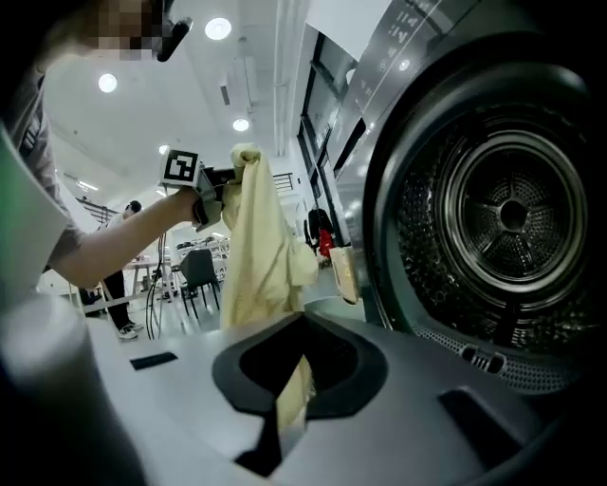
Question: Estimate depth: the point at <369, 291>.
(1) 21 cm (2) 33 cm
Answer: (2) 33 cm

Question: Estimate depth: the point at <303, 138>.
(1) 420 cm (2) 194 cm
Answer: (1) 420 cm

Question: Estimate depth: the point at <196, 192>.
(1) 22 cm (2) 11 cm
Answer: (1) 22 cm

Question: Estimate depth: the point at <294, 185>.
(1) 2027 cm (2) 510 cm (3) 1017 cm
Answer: (2) 510 cm

